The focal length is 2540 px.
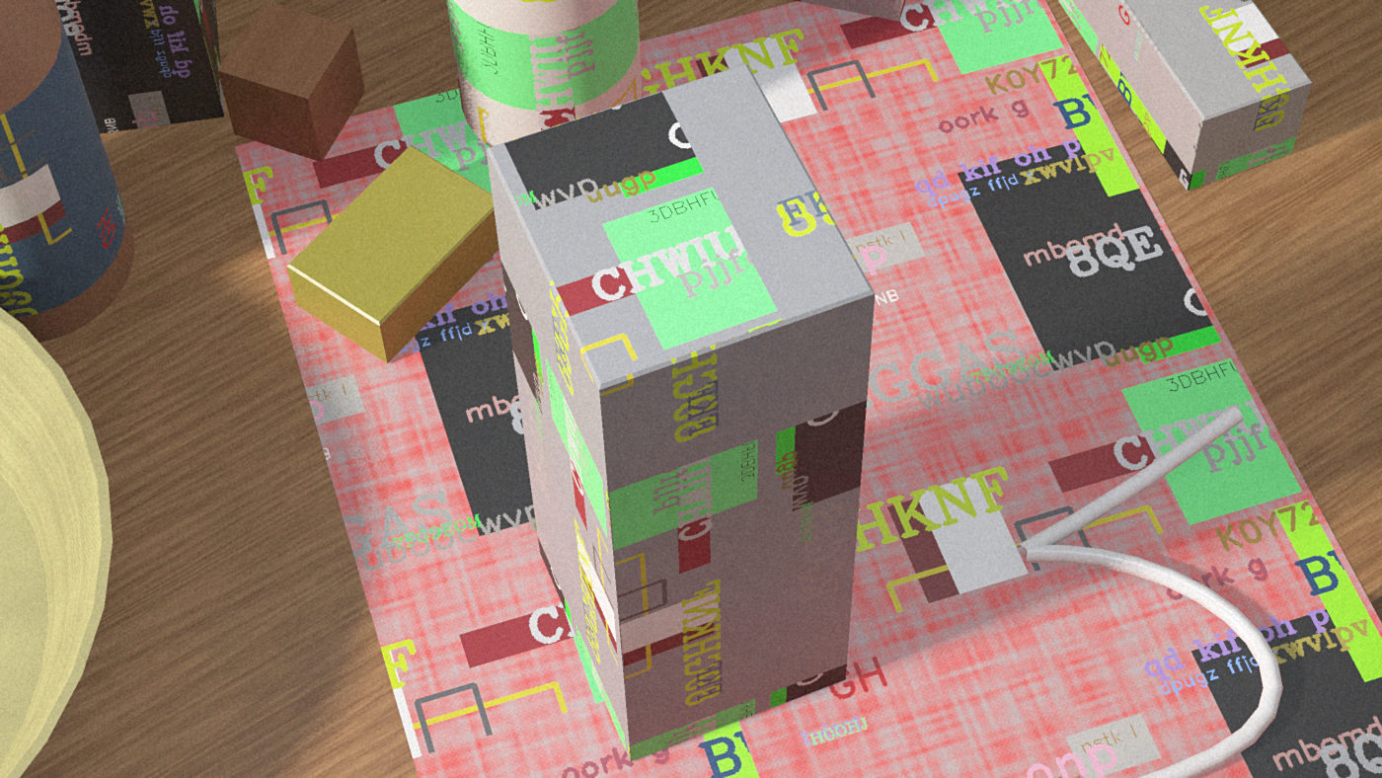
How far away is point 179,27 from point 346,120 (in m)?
0.067

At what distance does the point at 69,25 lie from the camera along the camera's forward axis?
801 millimetres

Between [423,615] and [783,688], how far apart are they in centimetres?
10.9

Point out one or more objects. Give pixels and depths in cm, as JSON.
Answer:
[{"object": "block", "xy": [396, 254], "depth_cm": 78.9}]

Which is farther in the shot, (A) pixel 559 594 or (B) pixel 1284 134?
(B) pixel 1284 134

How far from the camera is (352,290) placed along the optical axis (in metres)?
0.782

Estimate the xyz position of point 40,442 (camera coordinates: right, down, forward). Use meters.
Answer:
(-0.192, 0.016, 0.750)

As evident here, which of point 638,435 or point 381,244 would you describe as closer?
point 638,435

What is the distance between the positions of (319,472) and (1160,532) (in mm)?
254

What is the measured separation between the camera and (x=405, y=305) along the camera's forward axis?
783 mm

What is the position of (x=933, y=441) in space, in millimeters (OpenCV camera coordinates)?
(74, 16, 775)

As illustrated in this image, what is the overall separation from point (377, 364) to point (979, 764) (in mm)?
226

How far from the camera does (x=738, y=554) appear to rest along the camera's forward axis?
643mm

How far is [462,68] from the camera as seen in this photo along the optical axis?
31.98 inches

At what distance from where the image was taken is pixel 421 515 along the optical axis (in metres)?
0.763

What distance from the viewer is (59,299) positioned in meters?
0.788

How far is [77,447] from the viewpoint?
0.732 meters

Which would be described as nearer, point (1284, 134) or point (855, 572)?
point (855, 572)
